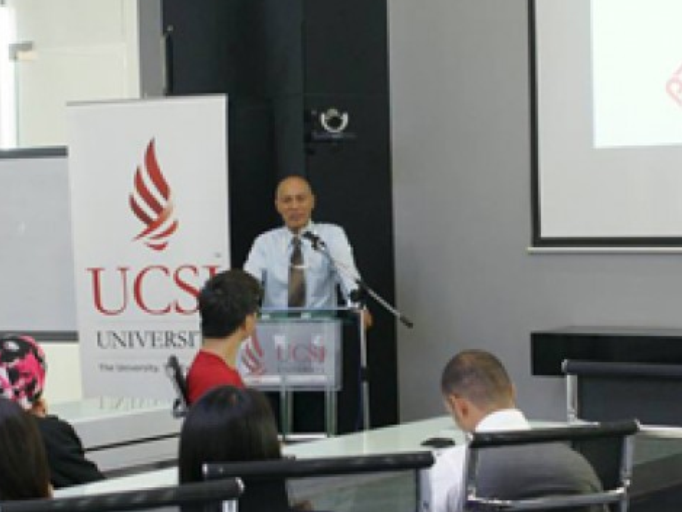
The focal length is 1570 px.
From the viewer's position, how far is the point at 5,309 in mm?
8193

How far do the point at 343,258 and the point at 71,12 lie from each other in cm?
338

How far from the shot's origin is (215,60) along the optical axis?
7.79 metres

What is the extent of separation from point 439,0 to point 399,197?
979mm

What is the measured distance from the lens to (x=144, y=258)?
7.01 metres

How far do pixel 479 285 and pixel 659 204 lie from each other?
3.39ft

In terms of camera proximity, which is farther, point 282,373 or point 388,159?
point 388,159

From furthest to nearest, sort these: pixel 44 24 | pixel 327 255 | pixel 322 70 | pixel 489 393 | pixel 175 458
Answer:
pixel 44 24
pixel 322 70
pixel 327 255
pixel 175 458
pixel 489 393

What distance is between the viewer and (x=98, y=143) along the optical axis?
7.12 m

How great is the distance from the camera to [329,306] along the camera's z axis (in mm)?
6878

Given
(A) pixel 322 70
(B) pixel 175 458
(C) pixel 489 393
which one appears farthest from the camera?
(A) pixel 322 70

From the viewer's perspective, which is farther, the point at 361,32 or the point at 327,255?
the point at 361,32

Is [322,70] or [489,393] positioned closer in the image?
[489,393]

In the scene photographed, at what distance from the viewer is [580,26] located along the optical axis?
7082mm

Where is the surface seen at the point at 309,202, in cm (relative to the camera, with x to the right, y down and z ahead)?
(-14, -23, 693)

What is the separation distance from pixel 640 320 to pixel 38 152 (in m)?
3.23

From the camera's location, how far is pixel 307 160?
24.4ft

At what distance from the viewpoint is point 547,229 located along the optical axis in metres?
7.25

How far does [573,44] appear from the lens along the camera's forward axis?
711 cm

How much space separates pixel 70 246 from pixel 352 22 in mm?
1854

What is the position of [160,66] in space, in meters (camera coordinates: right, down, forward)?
(-0.97, -1.02, 8.43)

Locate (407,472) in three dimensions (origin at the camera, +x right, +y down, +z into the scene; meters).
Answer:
(0.11, 0.34, 2.51)

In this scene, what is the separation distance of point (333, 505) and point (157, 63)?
6.46 meters
